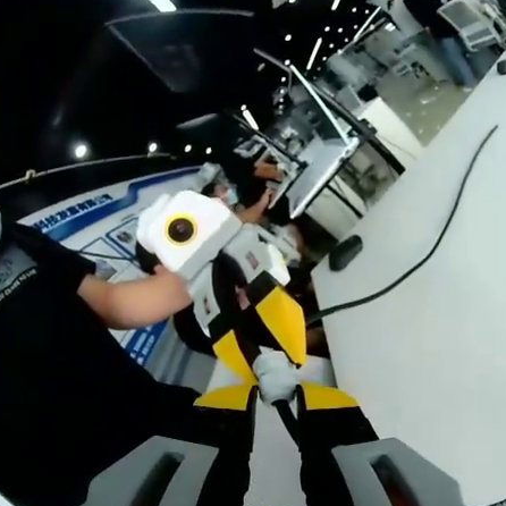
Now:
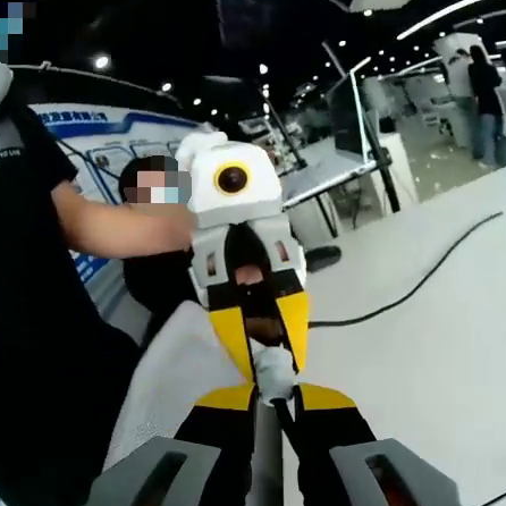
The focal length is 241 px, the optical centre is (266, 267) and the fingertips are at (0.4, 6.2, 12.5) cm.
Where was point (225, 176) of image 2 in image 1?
[173, 231]
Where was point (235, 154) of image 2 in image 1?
[172, 209]
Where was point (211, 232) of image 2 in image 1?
[199, 276]
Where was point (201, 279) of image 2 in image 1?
[203, 321]
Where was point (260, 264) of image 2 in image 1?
[239, 283]
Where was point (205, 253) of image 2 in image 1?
[201, 297]
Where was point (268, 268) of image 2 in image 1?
[245, 282]
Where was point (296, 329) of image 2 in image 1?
[281, 327]
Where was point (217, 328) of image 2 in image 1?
[221, 355]
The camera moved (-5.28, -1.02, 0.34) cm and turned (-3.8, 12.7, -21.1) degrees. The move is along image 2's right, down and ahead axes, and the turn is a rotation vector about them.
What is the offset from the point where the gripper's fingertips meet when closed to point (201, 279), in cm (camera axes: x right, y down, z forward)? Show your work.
Same point in image 1: (203, 321)
Lens distortion: small
Without the rotation = (203, 321) rotated by (3.8, -12.7, 21.1) degrees = (129, 270)
Disparity in x = 129 - 201 = -72 px
Pixels from centre = 129 - 266 = -137 px
Depth = (focal length · move right - pixels from centre · move ahead) / disparity = (241 · (-5.28) - (-137) · 0.34) / (-72) = (-1272.48 - (-46.58)) / (-72) = -1225.9 / (-72) = 17.0 cm
Right of the camera ≈ -4.7 cm
Down from the camera ≈ 0.9 cm
From the fingertips = (right, down, depth) - fingertips = (-4.7, 0.9, 17.0) - (0.4, 6.2, 12.5) = (-5.1, -5.3, 4.5) cm
Between the fingers? no
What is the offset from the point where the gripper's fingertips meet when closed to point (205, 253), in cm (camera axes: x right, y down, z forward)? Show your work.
Same point in image 1: (201, 297)
Lens distortion: small
Without the rotation = (201, 297) rotated by (3.8, -12.7, 21.1) degrees = (136, 245)
Disparity in x = 136 - 205 = -69 px
Pixels from centre = 136 - 266 = -130 px
Depth = (focal length · move right - pixels from centre · move ahead) / disparity = (241 · (-5.28) - (-130) · 0.34) / (-69) = (-1272.48 - (-44.2)) / (-69) = -1228.28 / (-69) = 17.8 cm
Right of the camera = (x - centre x) · depth / focal length = (205 - 266) · 17.8 / 241 = -4.5 cm
Down from the camera = (y - centre y) · depth / focal length = (253 - 267) · 17.8 / 241 = -1.0 cm
From the fingertips = (right, down, depth) - fingertips = (-4.5, -1.0, 17.8) - (0.4, 6.2, 12.5) = (-4.9, -7.2, 5.3) cm
Between the fingers? no
